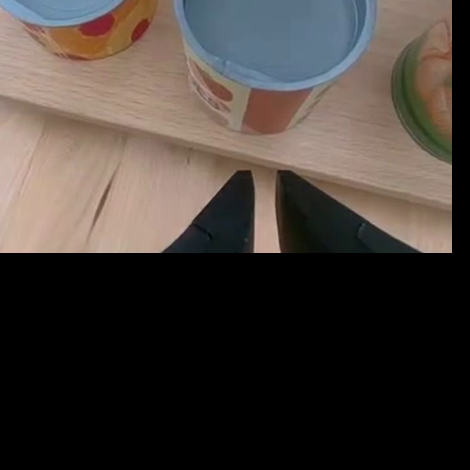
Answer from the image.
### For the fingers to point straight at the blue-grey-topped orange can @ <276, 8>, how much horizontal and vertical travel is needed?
To center the blue-grey-topped orange can @ <276, 8> on the tool axis, the gripper moves 4 millimetres to the right and 46 millimetres up.

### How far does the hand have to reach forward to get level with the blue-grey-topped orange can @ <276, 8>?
The gripper's remaining advance to be level with the blue-grey-topped orange can @ <276, 8> is 40 millimetres.

